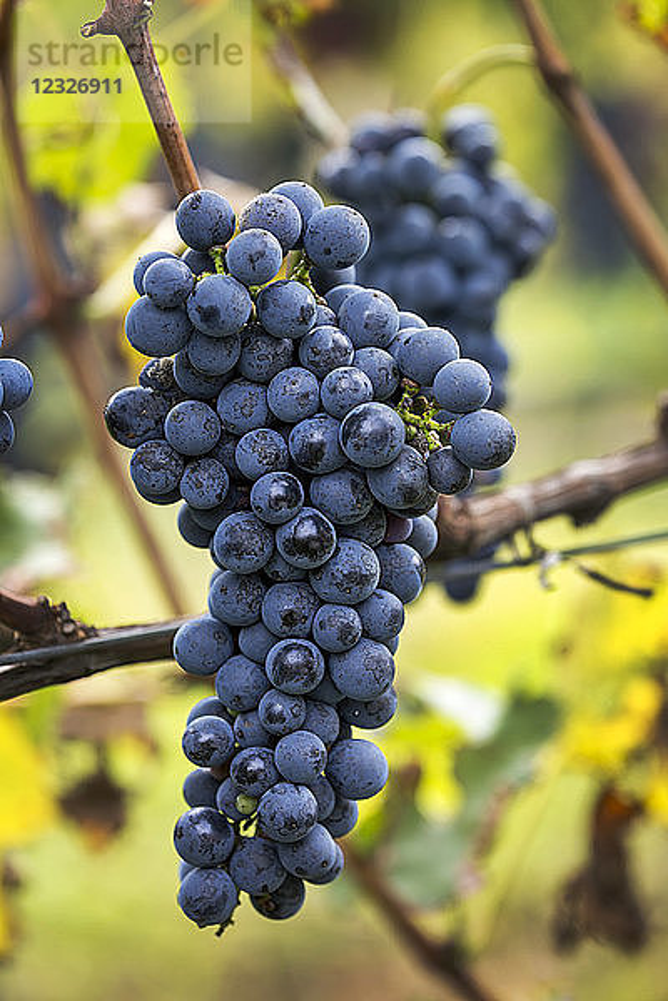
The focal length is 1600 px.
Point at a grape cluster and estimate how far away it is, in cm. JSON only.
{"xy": [291, 523], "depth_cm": 33.0}
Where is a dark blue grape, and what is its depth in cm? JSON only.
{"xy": [348, 574], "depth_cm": 32.9}
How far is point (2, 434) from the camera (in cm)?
33.7
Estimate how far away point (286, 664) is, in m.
0.327
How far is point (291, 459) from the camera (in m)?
0.336
